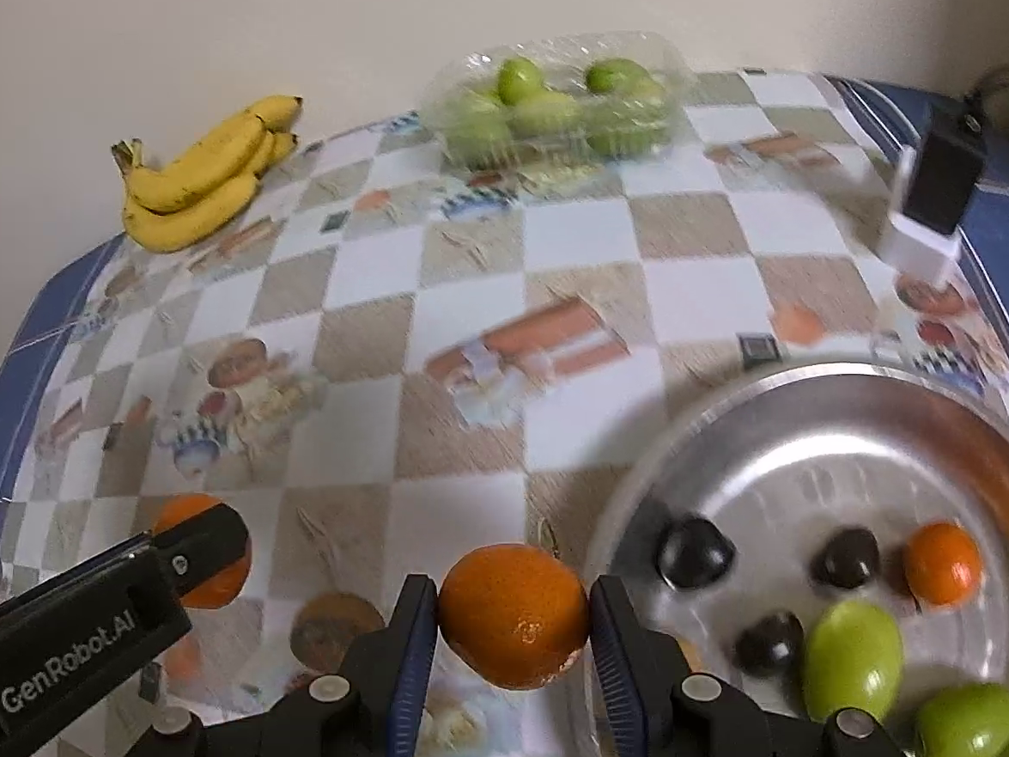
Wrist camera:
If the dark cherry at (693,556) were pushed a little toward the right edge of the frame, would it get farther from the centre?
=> yes
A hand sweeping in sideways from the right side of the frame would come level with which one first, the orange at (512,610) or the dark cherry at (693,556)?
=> the dark cherry
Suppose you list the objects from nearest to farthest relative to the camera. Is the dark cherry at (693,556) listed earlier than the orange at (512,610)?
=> no
